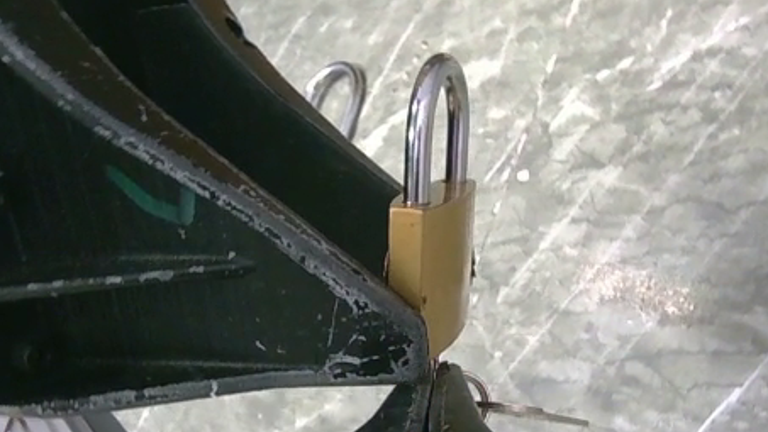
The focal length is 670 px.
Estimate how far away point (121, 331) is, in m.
0.125
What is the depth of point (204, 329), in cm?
12.3
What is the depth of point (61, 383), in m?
0.123
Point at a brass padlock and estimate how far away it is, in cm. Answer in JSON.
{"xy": [431, 231], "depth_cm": 12.2}
